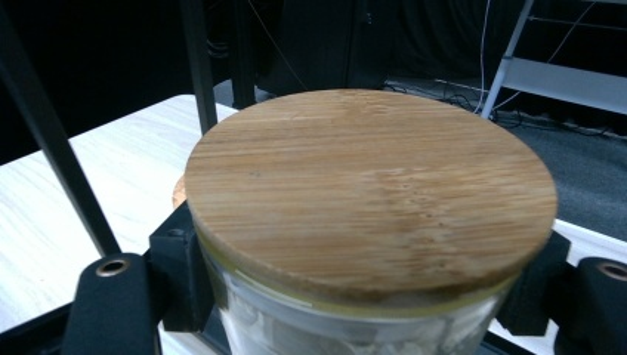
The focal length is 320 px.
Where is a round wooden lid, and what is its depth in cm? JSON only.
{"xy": [371, 197], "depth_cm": 6.1}
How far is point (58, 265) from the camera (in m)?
0.256
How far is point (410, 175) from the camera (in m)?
0.066
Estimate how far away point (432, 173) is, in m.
0.067
